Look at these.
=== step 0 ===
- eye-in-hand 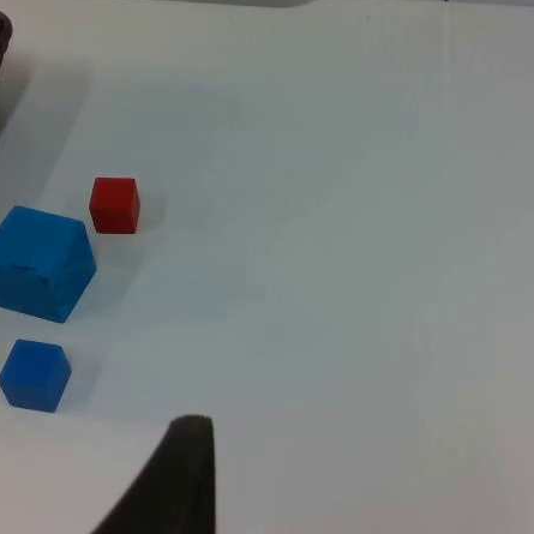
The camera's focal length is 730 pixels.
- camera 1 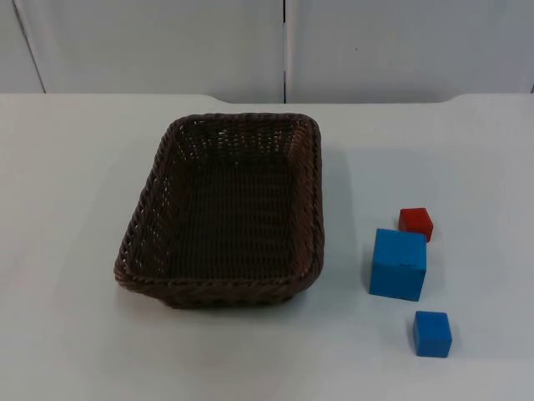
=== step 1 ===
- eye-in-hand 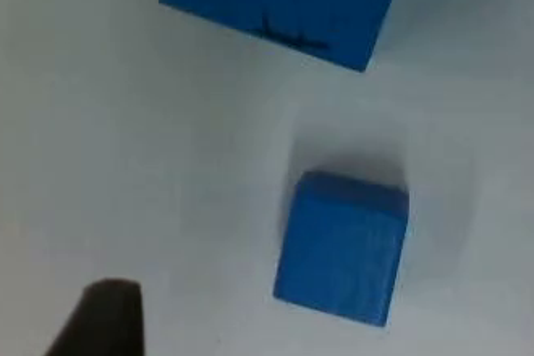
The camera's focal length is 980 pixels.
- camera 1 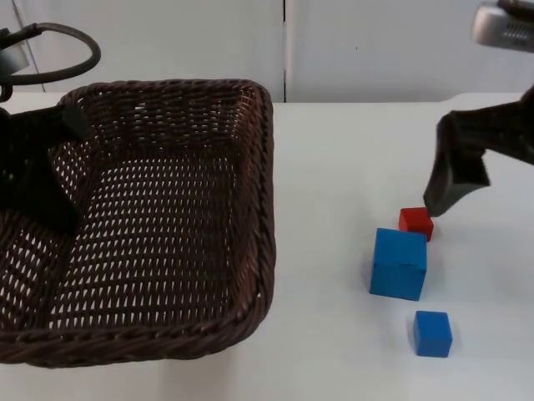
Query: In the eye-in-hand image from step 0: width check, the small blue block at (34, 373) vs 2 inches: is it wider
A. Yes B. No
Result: B.
